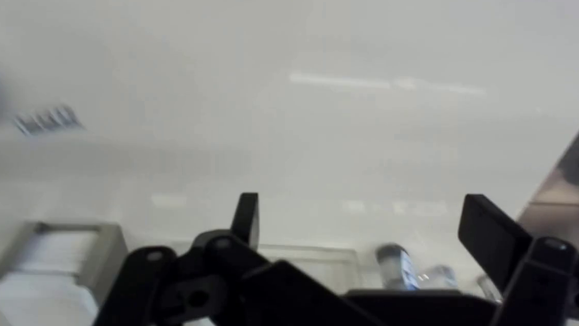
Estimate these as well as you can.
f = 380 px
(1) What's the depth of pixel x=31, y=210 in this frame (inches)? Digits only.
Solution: 22.0
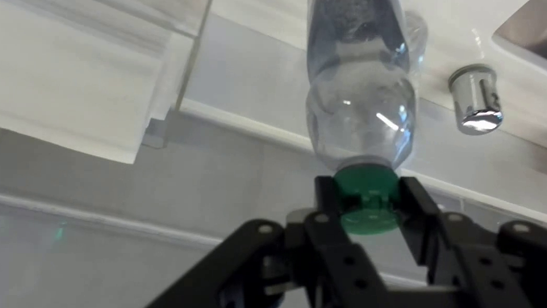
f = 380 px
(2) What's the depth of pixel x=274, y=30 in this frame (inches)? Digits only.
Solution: 15.3
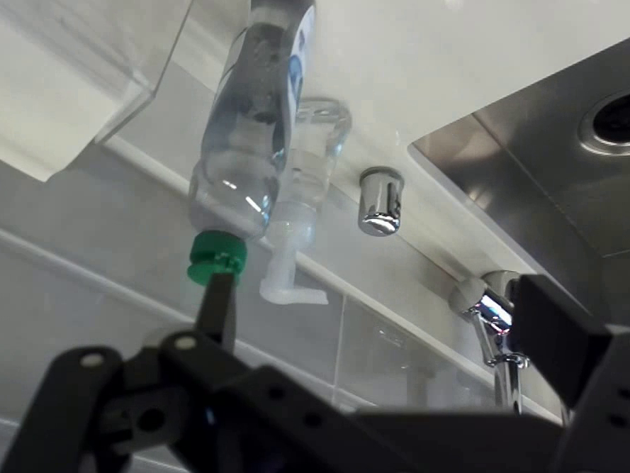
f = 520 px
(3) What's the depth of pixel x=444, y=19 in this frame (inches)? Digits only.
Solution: 15.0
